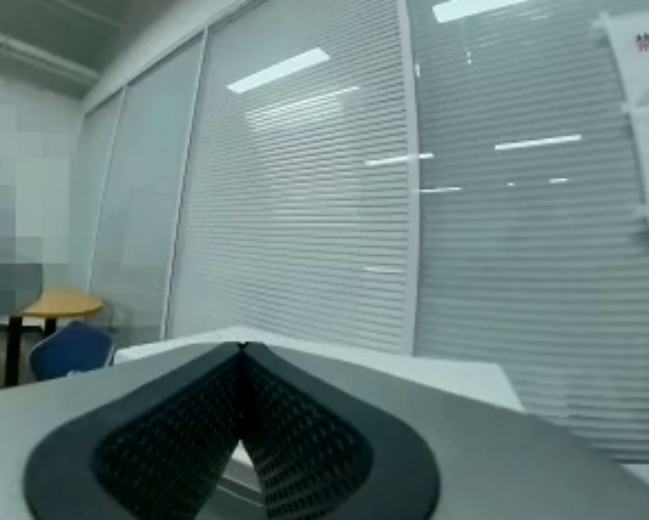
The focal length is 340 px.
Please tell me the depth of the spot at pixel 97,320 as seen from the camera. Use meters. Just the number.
1.862
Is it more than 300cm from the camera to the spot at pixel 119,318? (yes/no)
no
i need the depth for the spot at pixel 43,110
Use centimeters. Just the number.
234.8
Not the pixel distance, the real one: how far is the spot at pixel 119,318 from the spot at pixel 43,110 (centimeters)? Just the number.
249.4
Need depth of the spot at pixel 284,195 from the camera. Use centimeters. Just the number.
110.1
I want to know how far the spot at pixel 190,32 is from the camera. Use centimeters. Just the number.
151.0
